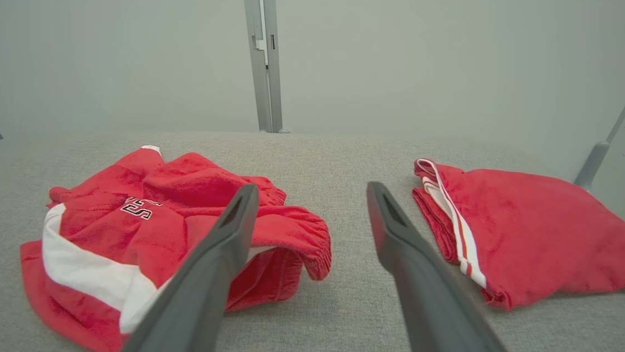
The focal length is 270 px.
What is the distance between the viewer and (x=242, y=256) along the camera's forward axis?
0.09 meters

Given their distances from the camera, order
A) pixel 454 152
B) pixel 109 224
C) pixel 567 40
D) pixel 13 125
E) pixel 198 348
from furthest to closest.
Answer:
pixel 13 125
pixel 567 40
pixel 454 152
pixel 109 224
pixel 198 348

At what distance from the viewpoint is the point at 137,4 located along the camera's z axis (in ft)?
2.19

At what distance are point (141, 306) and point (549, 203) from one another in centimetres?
36.9

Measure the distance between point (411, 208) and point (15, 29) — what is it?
115.1 cm

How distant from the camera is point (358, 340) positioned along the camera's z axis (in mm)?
196

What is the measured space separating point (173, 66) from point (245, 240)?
0.82 metres

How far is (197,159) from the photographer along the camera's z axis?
29.5cm

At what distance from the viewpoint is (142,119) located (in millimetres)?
838

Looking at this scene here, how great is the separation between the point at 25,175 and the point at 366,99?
736mm

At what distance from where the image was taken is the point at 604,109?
746 mm

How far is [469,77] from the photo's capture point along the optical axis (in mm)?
726

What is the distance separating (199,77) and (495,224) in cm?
77.4

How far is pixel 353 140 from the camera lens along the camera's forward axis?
18.45 inches

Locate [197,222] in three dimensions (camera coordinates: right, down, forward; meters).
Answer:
(-0.090, 0.037, 0.211)

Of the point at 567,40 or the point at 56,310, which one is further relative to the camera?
the point at 567,40

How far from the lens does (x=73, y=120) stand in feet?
2.80

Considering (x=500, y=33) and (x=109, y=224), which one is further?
(x=500, y=33)

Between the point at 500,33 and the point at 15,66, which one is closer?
the point at 500,33

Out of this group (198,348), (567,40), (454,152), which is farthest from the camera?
(567,40)

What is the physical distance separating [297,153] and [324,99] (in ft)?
1.37

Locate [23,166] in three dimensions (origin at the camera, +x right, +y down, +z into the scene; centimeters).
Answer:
(-45.2, -1.4, 39.3)

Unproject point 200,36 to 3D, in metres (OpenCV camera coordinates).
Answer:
(-0.298, -0.371, 0.703)
